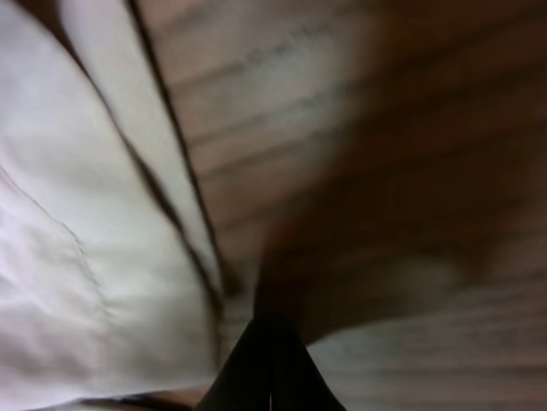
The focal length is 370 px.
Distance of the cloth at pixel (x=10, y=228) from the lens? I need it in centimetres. 9.5 centimetres
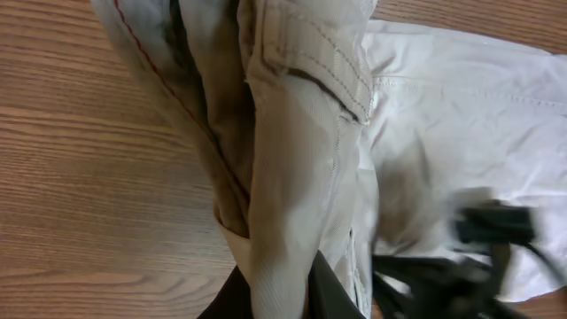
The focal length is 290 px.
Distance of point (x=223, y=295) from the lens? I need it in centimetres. 6.2 centimetres
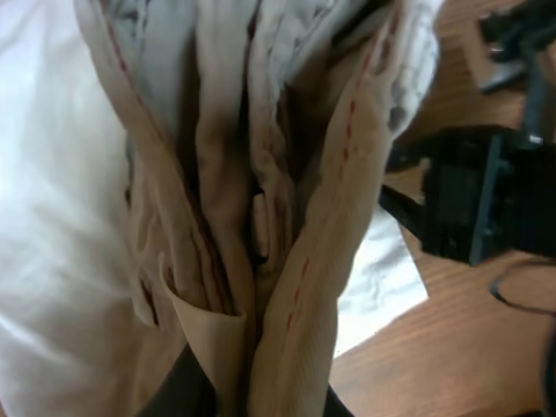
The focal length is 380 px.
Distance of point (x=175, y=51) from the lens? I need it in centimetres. 20.1 centimetres
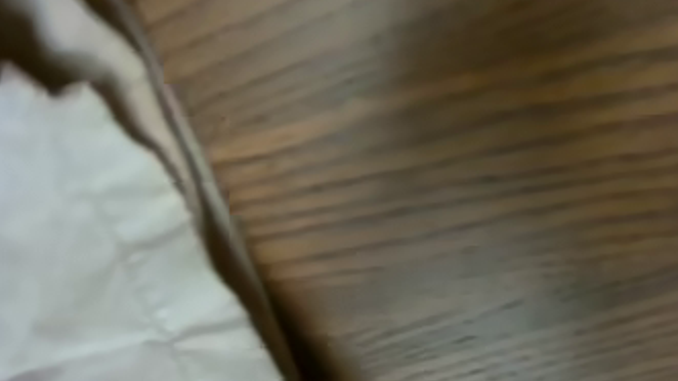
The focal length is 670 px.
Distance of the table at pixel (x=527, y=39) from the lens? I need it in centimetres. 17.6 centimetres
